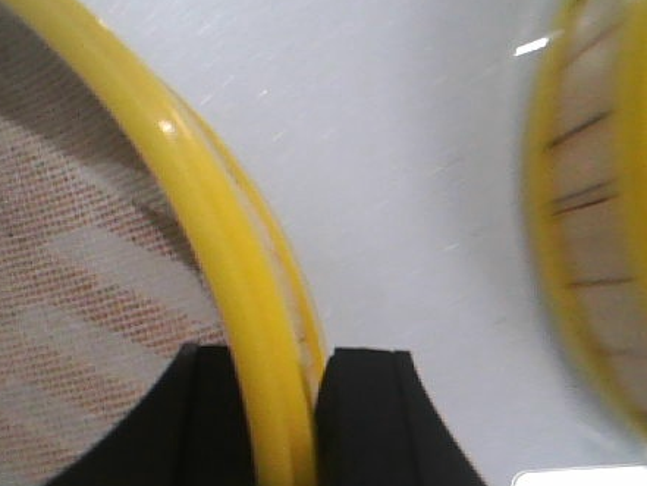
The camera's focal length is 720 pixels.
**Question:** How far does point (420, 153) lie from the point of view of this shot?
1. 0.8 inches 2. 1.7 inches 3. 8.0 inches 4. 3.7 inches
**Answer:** 3.

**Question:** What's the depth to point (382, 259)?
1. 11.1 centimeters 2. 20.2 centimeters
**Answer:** 2.

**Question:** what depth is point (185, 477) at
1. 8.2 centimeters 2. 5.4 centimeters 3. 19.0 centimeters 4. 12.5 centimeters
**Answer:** 1.

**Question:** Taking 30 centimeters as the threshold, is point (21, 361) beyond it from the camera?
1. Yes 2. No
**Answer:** 2.

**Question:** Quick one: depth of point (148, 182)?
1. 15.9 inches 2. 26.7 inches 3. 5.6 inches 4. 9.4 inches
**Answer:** 3.

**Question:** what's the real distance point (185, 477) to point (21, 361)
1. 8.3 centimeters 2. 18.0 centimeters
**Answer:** 1.

